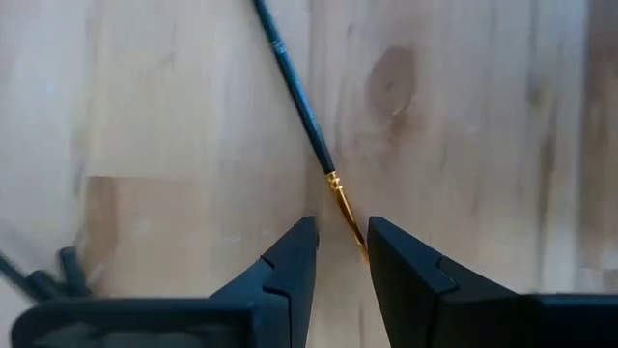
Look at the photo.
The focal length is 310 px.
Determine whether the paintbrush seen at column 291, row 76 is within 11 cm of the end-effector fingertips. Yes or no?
Yes.
